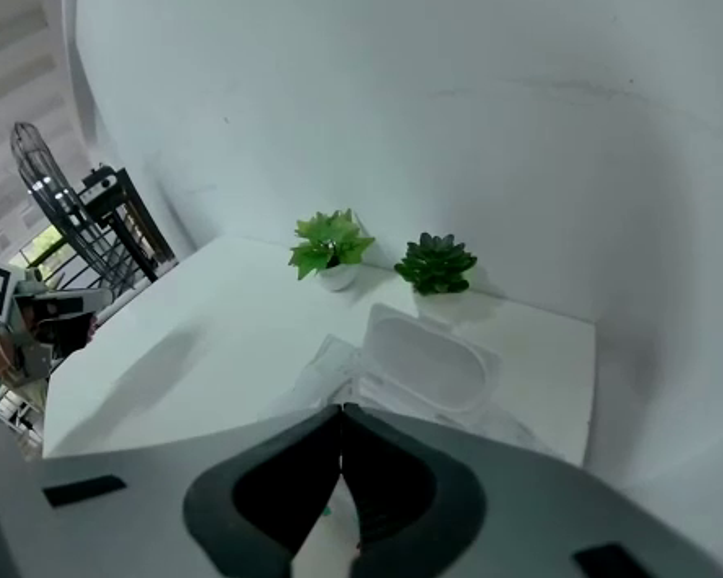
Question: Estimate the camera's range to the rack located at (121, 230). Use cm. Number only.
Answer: 67.1

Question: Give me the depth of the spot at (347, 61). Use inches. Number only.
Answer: 7.2

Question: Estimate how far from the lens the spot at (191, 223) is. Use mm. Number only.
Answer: 775

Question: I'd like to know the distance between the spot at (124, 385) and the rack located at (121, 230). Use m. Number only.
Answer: 0.750

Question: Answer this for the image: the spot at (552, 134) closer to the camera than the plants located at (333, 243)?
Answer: Yes

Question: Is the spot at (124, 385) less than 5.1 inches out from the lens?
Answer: No

